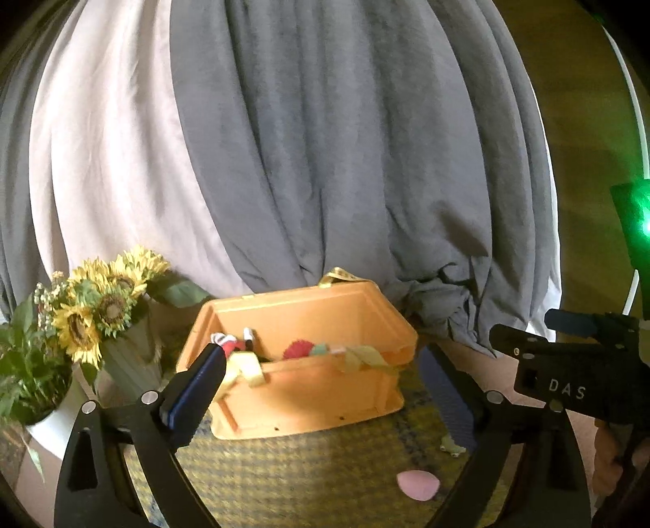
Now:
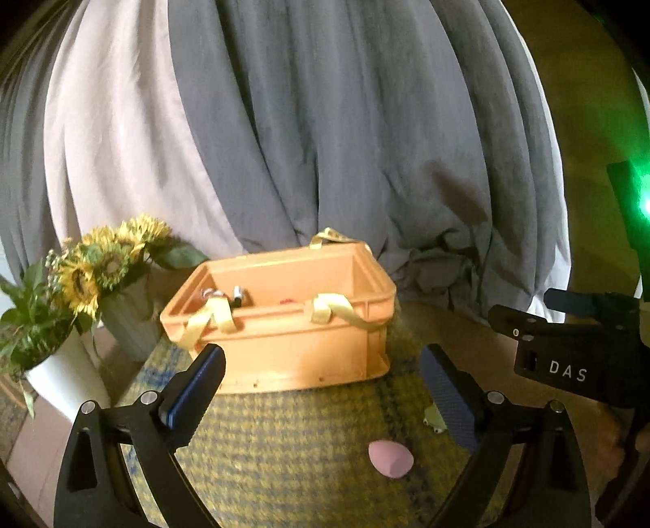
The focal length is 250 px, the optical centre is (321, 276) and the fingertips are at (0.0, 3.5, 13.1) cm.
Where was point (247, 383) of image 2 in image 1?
[267, 427]
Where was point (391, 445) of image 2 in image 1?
[417, 473]
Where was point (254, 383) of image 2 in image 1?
[275, 427]
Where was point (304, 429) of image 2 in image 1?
[333, 467]
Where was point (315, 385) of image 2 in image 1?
[336, 424]
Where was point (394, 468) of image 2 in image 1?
[423, 493]
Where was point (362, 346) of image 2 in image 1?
[377, 383]
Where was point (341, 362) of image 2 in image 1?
[358, 400]
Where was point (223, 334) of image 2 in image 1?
[250, 387]
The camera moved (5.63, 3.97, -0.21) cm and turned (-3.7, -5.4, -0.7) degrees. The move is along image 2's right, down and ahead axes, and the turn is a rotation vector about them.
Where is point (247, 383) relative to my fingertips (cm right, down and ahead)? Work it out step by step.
In image 1: (267, 427)
Lens distortion: large, but it has little effect on this depth
Corrected for the turn = (267, 427) rotated by (3.7, 5.4, 0.7) degrees = (291, 403)
Shift in x = 291 − 247 = 44 px
Pixels from centre = 291 − 321 = -30 px
Depth = (focal length × move right − pixels from centre × move ahead) / shift = (250 × 5.63 − (-30) × (-0.21)) / 44 = (1407.5 − 6.3) / 44 = 1401.2 / 44 = 31.8 cm
Right of the camera ≈ -10.5 cm
Down from the camera ≈ 15.0 cm
Offset = (right, down, depth) − fingertips = (-10.5, 15.0, 31.8) − (0.0, 3.5, 13.1) = (-10.5, 11.5, 18.7) cm
Between the fingers? no
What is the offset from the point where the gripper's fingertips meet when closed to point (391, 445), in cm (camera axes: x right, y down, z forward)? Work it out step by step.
In image 1: (417, 473)
Lens distortion: too large to triangulate
Depth by eye ≈ 20.5 cm
Right of the camera ≈ 7.1 cm
Down from the camera ≈ 17.2 cm
Offset = (right, down, depth) − fingertips = (7.1, 17.2, 20.5) − (0.0, 3.5, 13.1) = (7.1, 13.7, 7.4) cm
Between the fingers? no
